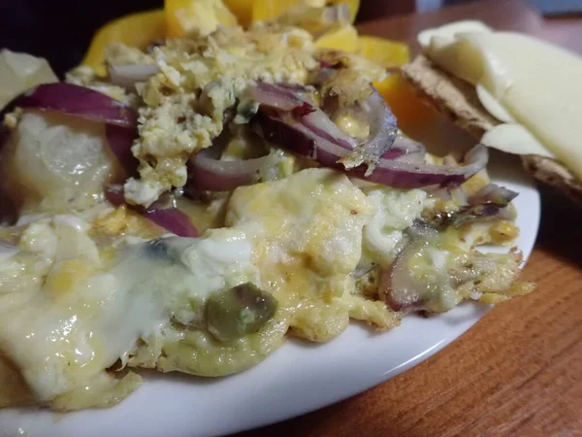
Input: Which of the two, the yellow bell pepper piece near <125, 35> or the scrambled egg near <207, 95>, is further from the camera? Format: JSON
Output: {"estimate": "yellow bell pepper piece"}
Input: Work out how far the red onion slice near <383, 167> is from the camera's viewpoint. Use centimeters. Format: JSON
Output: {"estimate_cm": 22.8}
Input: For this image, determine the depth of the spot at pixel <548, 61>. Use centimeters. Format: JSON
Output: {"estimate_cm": 28.9}
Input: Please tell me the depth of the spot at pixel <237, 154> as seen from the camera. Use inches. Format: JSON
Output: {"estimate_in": 9.5}
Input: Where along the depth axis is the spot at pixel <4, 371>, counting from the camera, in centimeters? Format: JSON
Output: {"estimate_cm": 20.0}
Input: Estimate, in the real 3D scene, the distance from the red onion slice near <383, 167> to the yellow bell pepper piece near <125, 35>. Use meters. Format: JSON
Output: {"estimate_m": 0.175}
